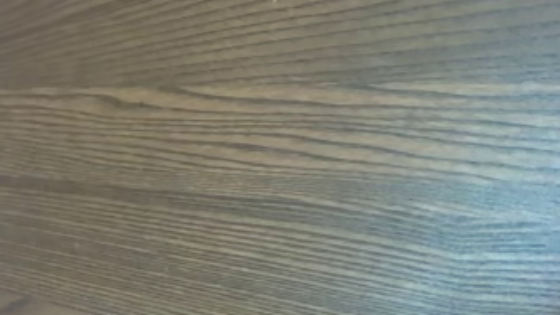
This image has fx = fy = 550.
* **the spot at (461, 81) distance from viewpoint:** 30.0 cm
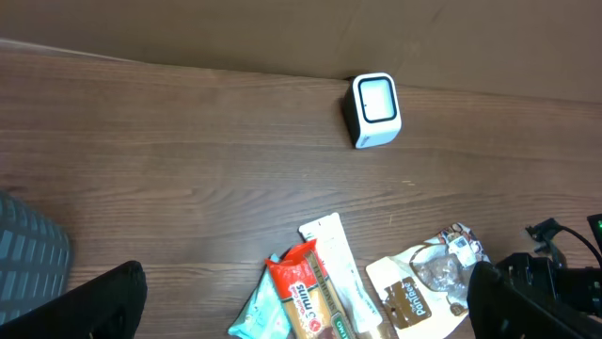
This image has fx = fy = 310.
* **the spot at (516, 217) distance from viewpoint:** 64.0 cm
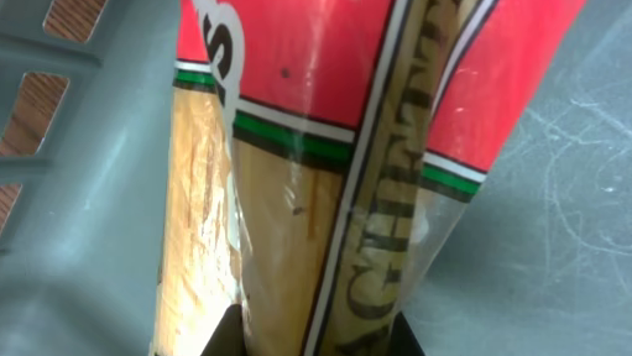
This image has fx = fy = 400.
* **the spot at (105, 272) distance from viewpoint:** 14.1 cm
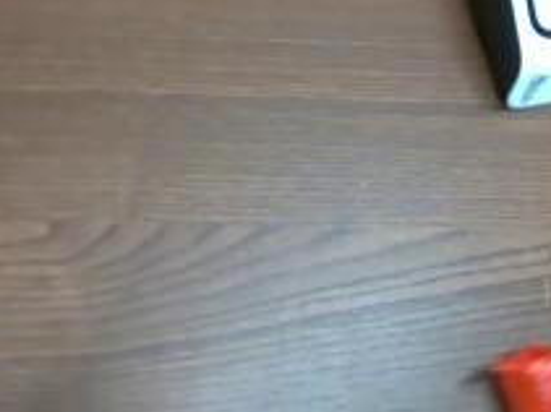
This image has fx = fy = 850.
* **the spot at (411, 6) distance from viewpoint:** 61.5 cm
